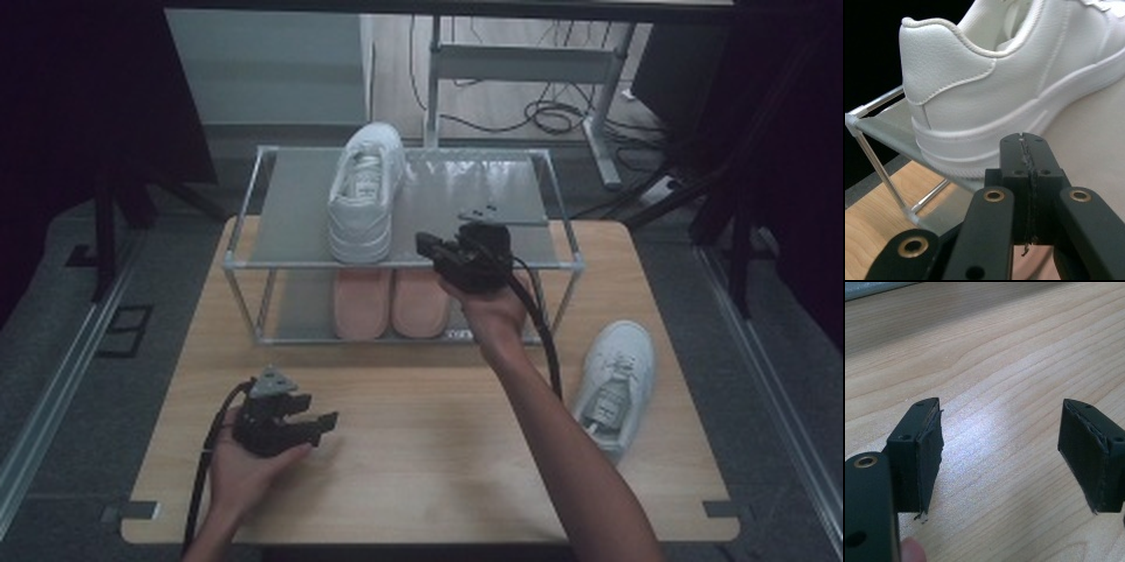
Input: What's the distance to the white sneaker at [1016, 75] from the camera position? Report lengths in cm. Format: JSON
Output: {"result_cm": 14.6}
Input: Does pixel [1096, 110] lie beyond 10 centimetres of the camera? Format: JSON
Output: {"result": true}
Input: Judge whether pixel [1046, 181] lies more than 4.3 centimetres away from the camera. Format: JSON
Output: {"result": true}
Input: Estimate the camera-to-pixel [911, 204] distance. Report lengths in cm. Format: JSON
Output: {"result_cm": 42.6}
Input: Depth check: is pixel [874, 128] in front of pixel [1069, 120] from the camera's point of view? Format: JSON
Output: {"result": false}
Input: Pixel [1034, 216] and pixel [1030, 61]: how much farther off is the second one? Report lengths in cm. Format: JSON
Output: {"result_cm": 7.0}
